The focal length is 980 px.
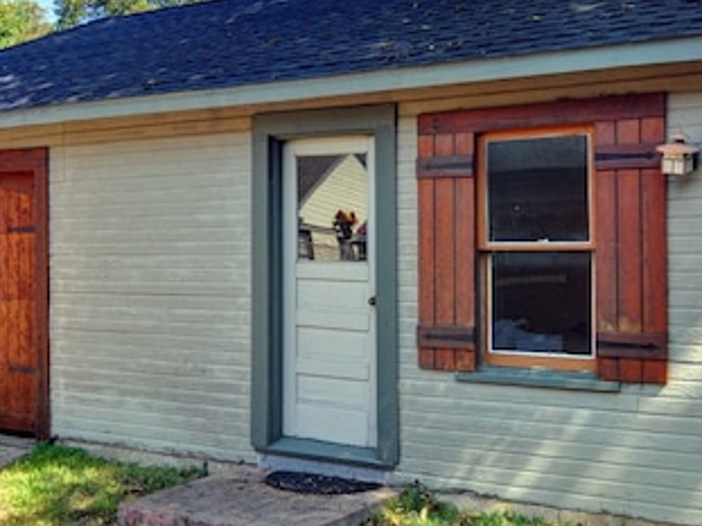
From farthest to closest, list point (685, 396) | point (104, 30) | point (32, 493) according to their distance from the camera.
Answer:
1. point (104, 30)
2. point (32, 493)
3. point (685, 396)

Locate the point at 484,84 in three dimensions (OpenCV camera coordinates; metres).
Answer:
(0.74, -1.00, 5.49)

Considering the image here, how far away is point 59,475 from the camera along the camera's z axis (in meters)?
6.39

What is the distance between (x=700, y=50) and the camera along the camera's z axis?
461 cm

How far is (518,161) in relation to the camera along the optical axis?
18.2 feet

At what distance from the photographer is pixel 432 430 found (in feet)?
18.8

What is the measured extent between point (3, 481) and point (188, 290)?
173cm

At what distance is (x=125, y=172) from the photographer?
22.7ft

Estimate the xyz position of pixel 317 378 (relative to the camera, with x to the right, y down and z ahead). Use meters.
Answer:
(-0.22, 0.73, 6.26)

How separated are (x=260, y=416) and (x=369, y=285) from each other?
1118 mm

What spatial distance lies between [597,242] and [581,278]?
24cm

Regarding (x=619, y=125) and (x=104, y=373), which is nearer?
(x=619, y=125)

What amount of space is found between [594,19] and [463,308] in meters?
1.73

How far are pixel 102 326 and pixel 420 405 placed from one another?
8.58 ft

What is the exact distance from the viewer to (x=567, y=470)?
5.31 meters

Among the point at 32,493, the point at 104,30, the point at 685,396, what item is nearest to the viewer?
the point at 685,396

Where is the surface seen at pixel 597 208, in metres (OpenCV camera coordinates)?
(1.29, -0.29, 5.22)

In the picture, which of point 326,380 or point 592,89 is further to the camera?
point 326,380

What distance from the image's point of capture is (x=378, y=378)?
5.90m

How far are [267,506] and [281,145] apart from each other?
2323mm

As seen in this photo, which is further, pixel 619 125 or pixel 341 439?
pixel 341 439

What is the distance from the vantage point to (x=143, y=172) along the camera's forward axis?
6832 mm

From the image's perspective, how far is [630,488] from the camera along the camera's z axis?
16.9ft
